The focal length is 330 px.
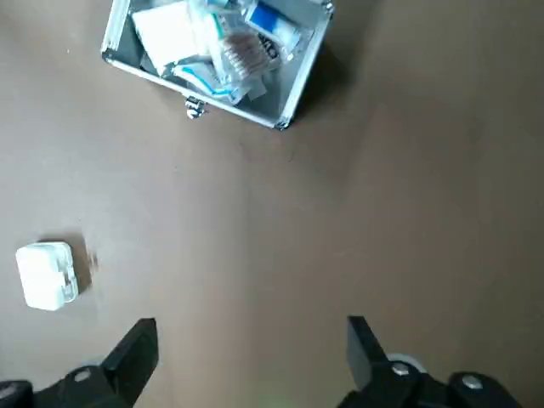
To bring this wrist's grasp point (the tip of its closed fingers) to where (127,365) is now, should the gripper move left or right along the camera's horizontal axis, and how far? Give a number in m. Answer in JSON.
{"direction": "left", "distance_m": 0.041}

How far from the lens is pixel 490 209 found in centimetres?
55.9

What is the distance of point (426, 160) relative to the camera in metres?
0.543

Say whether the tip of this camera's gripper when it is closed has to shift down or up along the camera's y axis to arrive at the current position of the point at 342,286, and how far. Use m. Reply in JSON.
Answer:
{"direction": "down", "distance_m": 0.091}

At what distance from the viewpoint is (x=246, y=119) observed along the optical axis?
1.750 feet

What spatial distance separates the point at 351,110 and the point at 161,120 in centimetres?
30.9

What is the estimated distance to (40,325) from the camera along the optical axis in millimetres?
618

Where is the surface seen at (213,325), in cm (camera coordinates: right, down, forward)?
(-11.0, 22.3, 61.2)

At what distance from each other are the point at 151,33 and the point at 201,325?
486 mm

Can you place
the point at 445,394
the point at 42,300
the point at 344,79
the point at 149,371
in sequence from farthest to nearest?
1. the point at 42,300
2. the point at 344,79
3. the point at 149,371
4. the point at 445,394

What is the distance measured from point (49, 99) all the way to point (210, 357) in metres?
0.533

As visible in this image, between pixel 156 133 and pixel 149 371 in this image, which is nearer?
pixel 149 371

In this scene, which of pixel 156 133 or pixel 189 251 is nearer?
pixel 156 133

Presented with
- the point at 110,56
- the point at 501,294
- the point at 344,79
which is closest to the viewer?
the point at 110,56

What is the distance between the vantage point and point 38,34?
51.1cm

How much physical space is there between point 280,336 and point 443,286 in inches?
12.17

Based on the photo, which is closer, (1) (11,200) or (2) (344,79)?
(2) (344,79)

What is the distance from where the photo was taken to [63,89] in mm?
527

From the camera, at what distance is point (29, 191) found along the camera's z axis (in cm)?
56.4

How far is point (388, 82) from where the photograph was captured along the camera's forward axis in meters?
0.518

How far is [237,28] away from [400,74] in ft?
0.855

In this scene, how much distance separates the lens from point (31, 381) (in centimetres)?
64.3

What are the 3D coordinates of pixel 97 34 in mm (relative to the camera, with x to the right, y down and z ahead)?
(-274, -267, 510)

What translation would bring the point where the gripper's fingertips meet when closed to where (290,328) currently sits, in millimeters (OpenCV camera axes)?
(41, 175, 455)

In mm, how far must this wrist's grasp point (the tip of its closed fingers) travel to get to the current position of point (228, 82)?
379

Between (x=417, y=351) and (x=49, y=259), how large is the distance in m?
0.677

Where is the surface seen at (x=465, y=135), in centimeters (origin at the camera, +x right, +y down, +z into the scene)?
(31.4, -11.4, 53.3)
